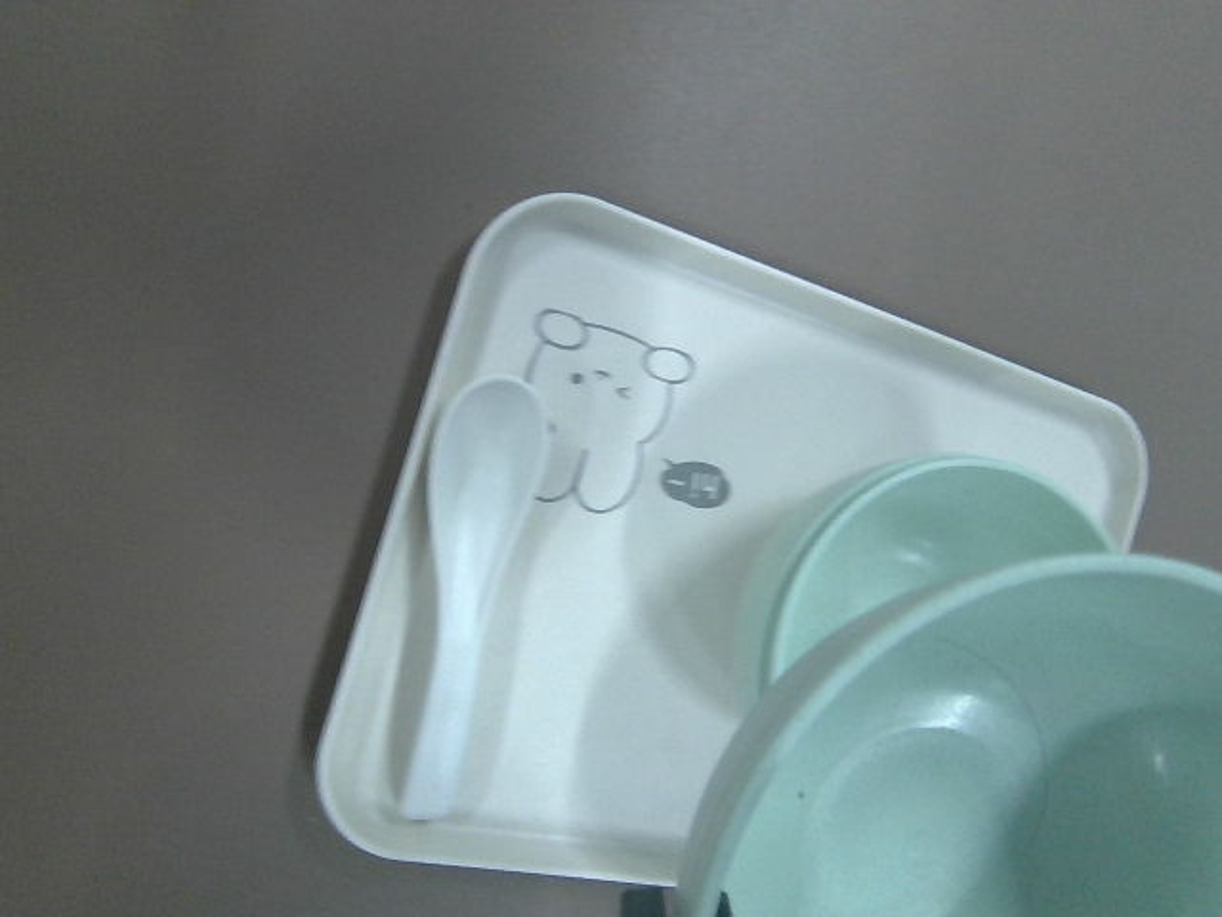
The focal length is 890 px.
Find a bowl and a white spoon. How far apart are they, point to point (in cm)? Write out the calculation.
Bowl: at (995, 746), depth ≈ 19.7 cm
White spoon: at (489, 440), depth ≈ 28.0 cm
Offset in the image plane ≈ 14.2 cm
Depth offset = 28.0 − 19.7 = 8.3 cm
Distance = √(offset in the image plane² + depth offset²) = √(14.2² + 8.3²) = 16.4 cm
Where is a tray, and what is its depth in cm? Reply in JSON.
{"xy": [715, 386], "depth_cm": 32.3}
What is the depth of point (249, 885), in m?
0.283
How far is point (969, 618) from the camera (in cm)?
18.4
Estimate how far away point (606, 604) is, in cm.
31.6
